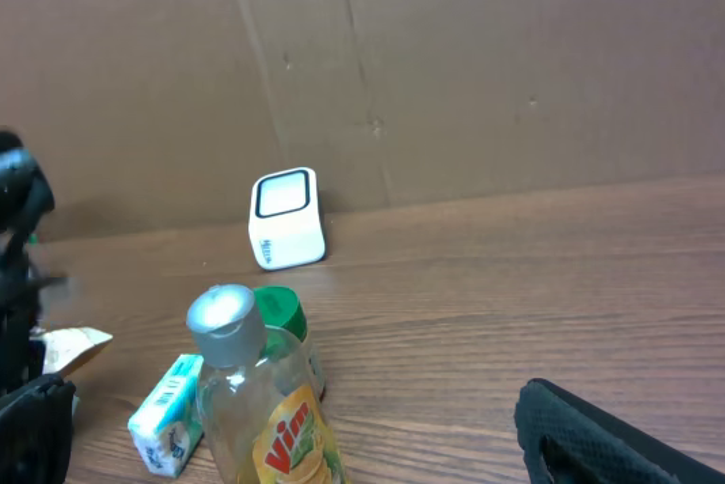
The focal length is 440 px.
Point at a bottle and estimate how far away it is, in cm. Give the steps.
Position in the image: (270, 438)
Endpoints: (200, 414), (308, 375)
Size in the image = sqrt((308 - 200)^2 + (414 - 375)^2) = 115 px
Real size ≈ 5.2 cm
Depth = focal length * real size / size in the image = 440 * 5.2 / 115 = 19.9 cm
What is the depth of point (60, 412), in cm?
9.0
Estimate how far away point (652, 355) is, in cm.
29.8
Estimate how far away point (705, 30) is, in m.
0.43
